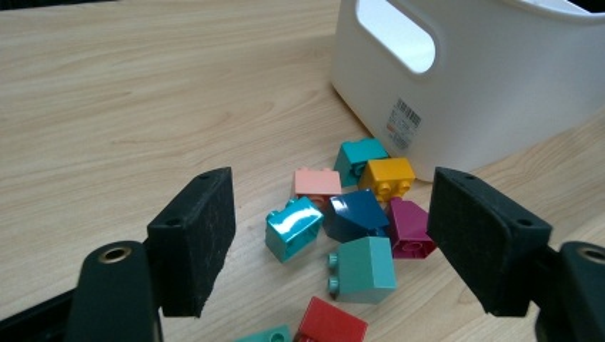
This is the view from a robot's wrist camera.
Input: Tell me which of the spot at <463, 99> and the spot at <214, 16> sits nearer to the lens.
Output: The spot at <463, 99>, by the look of it.
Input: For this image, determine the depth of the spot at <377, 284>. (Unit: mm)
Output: That's 172 millimetres.
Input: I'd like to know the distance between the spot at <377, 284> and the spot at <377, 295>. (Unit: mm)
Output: I get 14 millimetres.
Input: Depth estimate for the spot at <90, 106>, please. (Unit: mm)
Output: Somewhere near 266 millimetres.
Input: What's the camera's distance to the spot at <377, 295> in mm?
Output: 181 millimetres, roughly.
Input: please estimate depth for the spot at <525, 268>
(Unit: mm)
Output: It's about 69 millimetres away.
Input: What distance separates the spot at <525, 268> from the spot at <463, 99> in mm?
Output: I'd say 140 millimetres.
